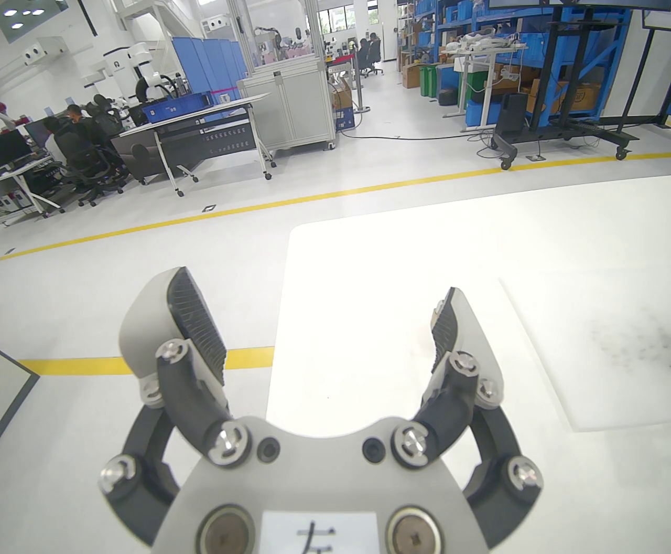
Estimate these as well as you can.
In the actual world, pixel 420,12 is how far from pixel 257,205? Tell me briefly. Just about 5.49 metres.
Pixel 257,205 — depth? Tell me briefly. 2.27 metres, roughly.
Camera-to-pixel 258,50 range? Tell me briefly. 2.57 metres, roughly.
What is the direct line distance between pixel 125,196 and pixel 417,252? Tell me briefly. Approximately 4.07 metres.
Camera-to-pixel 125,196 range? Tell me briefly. I'd estimate 3.18 metres.
